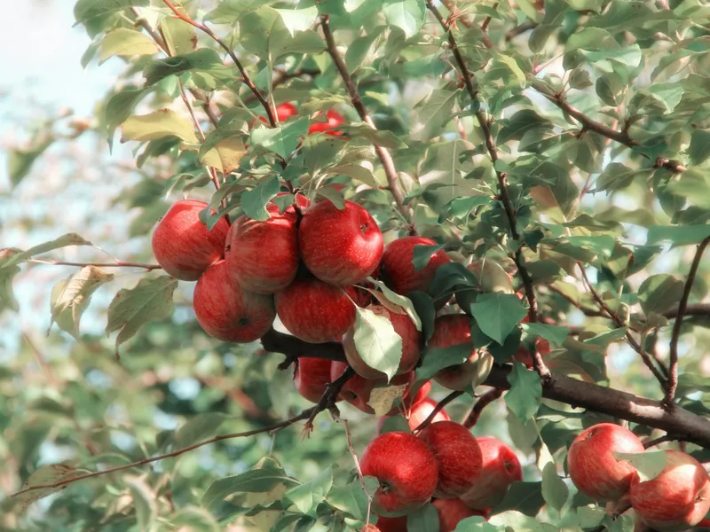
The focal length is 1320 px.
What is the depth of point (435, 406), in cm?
128.8
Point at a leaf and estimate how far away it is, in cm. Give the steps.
Position in the image: (140, 306)
Edge pixels: (106, 332), (176, 279)
Size in the image = sqrt((176 - 106)^2 + (332 - 279)^2) = 88 px
Physical size ≈ 7.8 cm
Distance from the camera = focal length * physical size / size in the image = 1320 * 7.8 / 88 = 117.0 cm
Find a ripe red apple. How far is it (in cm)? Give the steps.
Position in the image: (340, 243)
Edge pixels: (305, 212), (373, 271)
Size in the image = sqrt((373 - 305)^2 + (271 - 212)^2) = 90 px
Physical size ≈ 7.1 cm
Distance from the camera = focal length * physical size / size in the image = 1320 * 7.1 / 90 = 104.1 cm
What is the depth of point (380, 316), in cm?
105.5
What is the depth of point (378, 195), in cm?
129.5
